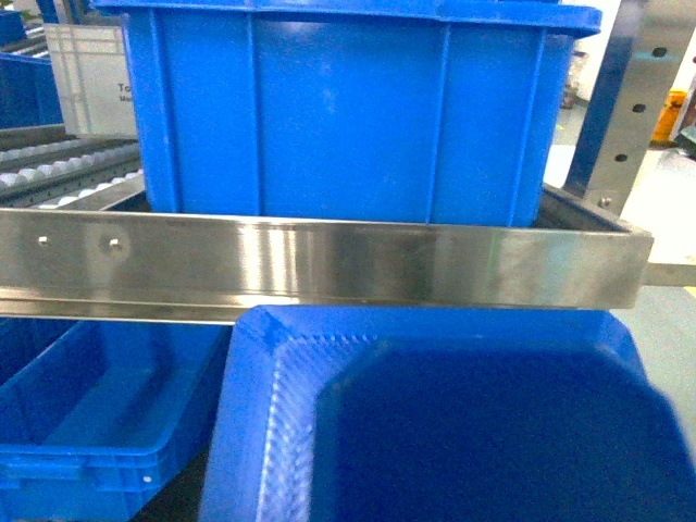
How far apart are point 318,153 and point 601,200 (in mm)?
320

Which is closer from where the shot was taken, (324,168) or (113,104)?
(324,168)

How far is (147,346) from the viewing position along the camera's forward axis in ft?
3.335

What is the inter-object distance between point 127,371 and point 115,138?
0.533 meters

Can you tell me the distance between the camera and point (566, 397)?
7.7 centimetres

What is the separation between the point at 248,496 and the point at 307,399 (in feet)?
0.059

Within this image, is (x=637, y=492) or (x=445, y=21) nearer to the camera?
(x=637, y=492)

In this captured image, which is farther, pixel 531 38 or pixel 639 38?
pixel 639 38

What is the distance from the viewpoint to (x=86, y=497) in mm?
662

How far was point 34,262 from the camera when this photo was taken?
1.124 ft

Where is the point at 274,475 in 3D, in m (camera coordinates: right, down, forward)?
(-0.013, 0.033, 0.071)

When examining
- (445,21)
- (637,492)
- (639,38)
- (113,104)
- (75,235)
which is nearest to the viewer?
(637,492)

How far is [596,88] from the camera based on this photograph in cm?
45.2

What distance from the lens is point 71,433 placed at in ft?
2.823

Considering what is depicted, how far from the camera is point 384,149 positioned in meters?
0.330

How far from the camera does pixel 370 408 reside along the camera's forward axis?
0.245 ft

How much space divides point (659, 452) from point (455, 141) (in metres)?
0.289

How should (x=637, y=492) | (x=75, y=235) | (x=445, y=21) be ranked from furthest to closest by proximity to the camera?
(x=75, y=235), (x=445, y=21), (x=637, y=492)

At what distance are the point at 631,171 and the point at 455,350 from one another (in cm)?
46.8

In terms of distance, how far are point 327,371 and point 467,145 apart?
0.285 m

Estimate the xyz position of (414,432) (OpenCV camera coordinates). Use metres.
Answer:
(0.009, 0.026, 0.070)

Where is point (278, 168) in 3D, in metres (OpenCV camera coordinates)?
(-0.061, -0.081, 0.340)

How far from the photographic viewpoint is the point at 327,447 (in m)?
0.069
